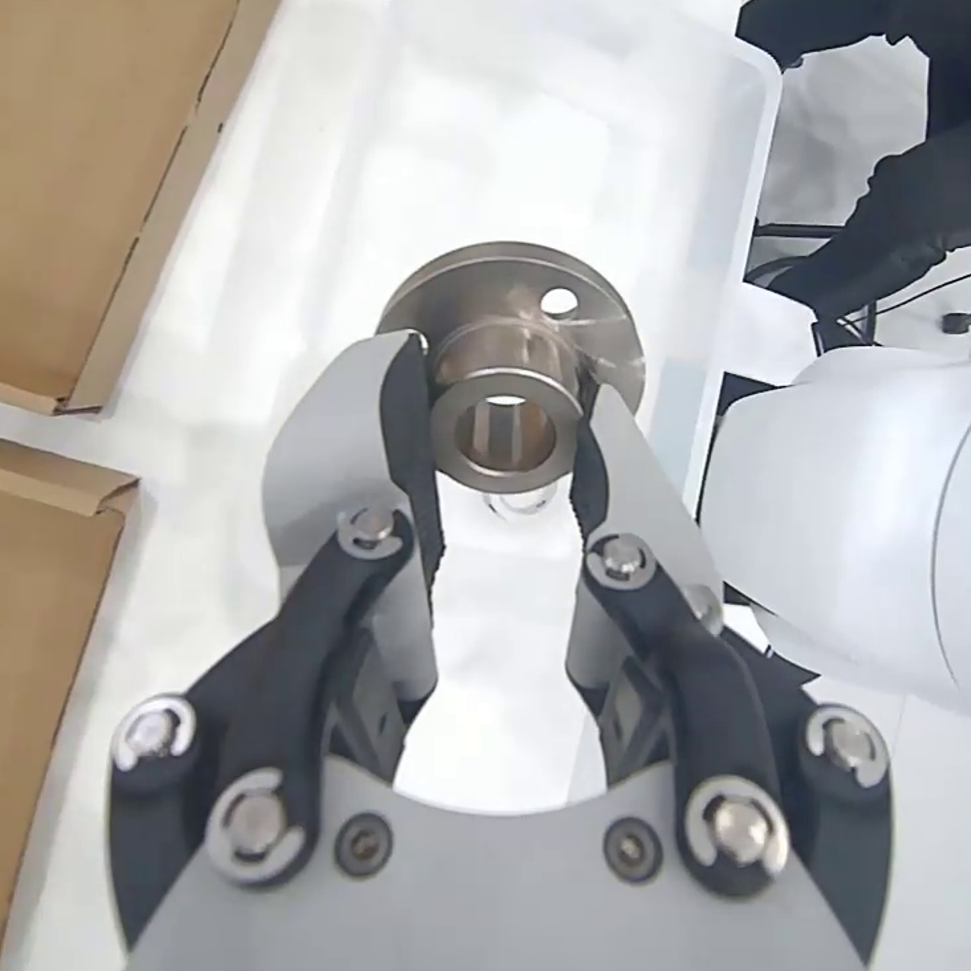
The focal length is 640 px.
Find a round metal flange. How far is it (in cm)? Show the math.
Position in the image: (523, 329)
Opposite edges: (433, 397), (630, 311)
Apparent size = √((630 - 433)² + (397 - 311)²) = 215 px
True size ≈ 4.1 cm
Depth = focal length × true size / apparent size = 640 × 4.1 / 215 = 12.2 cm
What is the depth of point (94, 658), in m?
0.304
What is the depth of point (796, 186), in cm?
135.5
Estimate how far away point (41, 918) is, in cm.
29.3
